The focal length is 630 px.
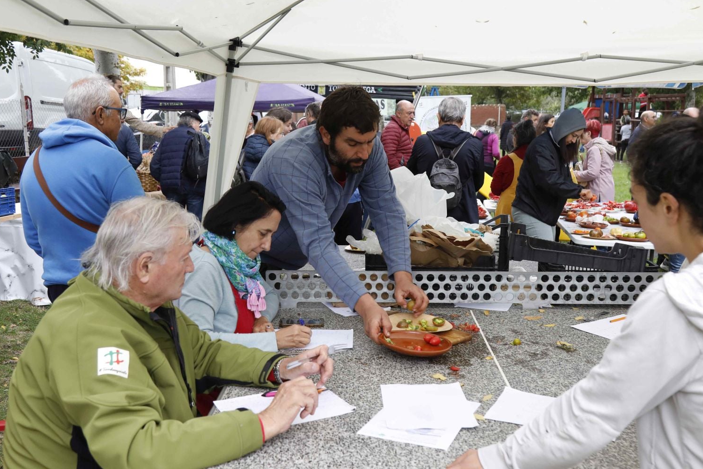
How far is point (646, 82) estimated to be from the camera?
15.4ft

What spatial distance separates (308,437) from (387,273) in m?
1.37

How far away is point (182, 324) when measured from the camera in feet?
6.76

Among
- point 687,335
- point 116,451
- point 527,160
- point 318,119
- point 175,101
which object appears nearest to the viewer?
point 687,335

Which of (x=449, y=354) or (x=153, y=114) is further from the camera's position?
(x=153, y=114)

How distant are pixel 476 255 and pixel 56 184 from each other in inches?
79.5

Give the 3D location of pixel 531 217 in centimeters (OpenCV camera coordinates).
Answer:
(141, -13, 499)

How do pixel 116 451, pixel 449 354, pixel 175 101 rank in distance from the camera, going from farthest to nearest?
pixel 175 101, pixel 449 354, pixel 116 451

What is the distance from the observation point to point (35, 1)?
8.27 feet

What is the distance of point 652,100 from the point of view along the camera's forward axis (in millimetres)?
34123

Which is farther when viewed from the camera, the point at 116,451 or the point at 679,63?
the point at 679,63

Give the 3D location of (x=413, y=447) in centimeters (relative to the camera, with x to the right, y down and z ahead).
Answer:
(16, 55, 164)

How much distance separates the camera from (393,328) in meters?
2.53

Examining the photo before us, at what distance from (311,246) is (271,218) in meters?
0.22

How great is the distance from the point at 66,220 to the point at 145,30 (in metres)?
1.01

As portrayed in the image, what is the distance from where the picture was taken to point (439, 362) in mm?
2252

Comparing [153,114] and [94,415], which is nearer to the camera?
[94,415]

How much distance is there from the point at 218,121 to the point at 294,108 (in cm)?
841

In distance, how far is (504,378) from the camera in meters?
2.10

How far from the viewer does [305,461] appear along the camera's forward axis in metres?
1.56

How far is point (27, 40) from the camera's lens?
26.0ft

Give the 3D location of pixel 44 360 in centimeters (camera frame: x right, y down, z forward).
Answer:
(-76, 31, 157)

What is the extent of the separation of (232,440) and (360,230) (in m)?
4.65
